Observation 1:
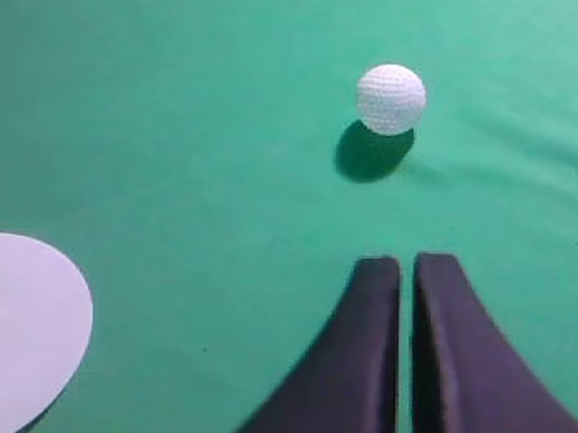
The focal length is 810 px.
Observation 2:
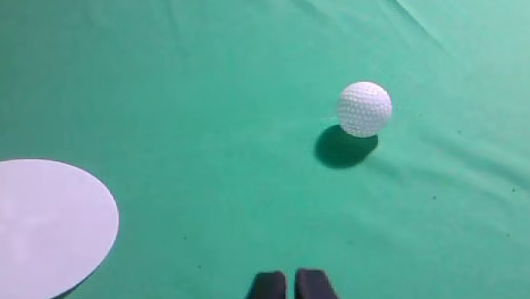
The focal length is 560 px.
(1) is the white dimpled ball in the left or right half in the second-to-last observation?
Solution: Right.
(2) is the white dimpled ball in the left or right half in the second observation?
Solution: Right.
